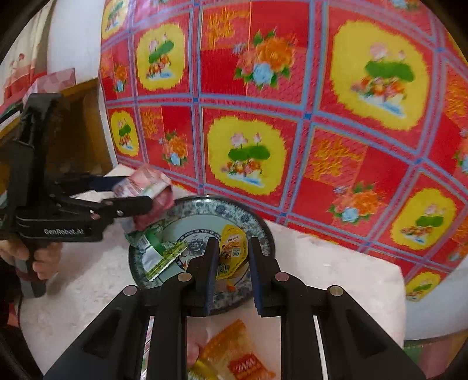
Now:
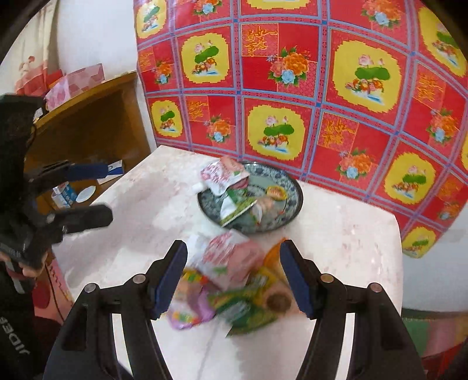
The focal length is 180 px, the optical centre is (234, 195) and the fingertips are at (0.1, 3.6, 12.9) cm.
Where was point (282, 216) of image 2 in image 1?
[241, 286]
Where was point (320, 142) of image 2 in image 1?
[308, 172]
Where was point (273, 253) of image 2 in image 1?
[216, 343]
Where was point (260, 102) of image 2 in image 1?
[223, 113]
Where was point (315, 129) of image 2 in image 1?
[301, 152]
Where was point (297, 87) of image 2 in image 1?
[276, 89]
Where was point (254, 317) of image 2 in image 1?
out of view
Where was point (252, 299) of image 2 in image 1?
out of view
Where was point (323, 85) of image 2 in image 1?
[315, 86]
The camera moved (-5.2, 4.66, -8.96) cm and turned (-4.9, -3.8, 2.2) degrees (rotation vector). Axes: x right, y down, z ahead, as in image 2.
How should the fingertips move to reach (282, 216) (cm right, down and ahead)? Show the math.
Same point in image 1: (241, 286)
Lens distortion: too large to triangulate
Depth by eye ≈ 26.6 cm
Right of the camera ≈ 7.3 cm
Down from the camera ≈ 3.2 cm
Offset = (right, down, depth) - fingertips = (7.3, 3.2, 26.6) - (0.1, 3.6, 12.9) = (7.2, -0.4, 13.7) cm
Would the fingertips close on that exact spot? no
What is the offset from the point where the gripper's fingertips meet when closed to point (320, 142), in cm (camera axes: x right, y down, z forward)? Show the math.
Same point in image 1: (308, 172)
Lens distortion: too large to triangulate
Depth by eye ≈ 28.9 cm
Right of the camera ≈ 15.5 cm
Down from the camera ≈ -9.6 cm
Offset = (right, down, depth) - fingertips = (15.5, -9.6, 28.9) - (0.1, 3.6, 12.9) = (15.4, -13.2, 16.0) cm
Would the fingertips close on that exact spot? no
